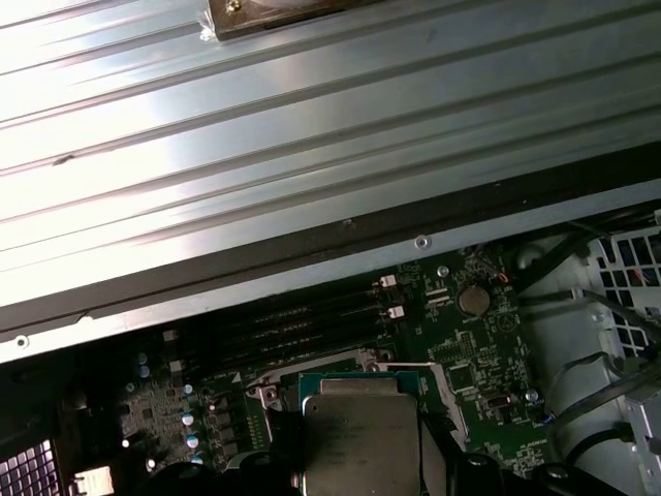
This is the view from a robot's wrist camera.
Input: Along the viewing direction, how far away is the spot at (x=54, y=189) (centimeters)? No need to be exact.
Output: 31cm.
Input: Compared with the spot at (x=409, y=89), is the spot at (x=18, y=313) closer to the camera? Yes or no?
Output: Yes.
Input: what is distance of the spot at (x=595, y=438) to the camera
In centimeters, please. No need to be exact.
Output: 27cm.
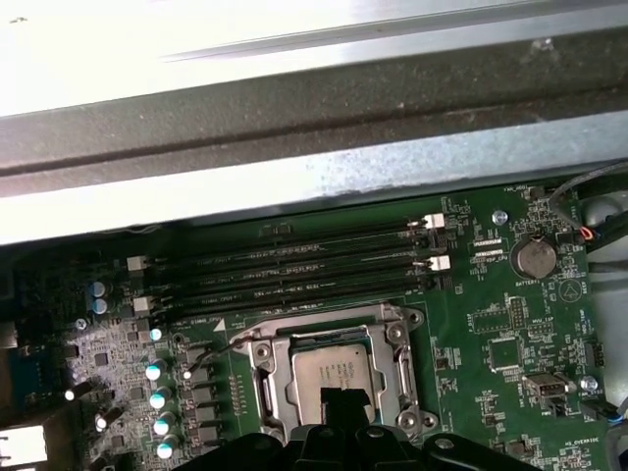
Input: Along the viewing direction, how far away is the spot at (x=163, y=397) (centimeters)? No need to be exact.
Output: 20cm.
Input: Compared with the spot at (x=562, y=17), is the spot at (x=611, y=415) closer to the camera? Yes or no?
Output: Yes.
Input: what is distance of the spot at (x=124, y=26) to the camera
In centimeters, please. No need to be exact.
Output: 23cm.
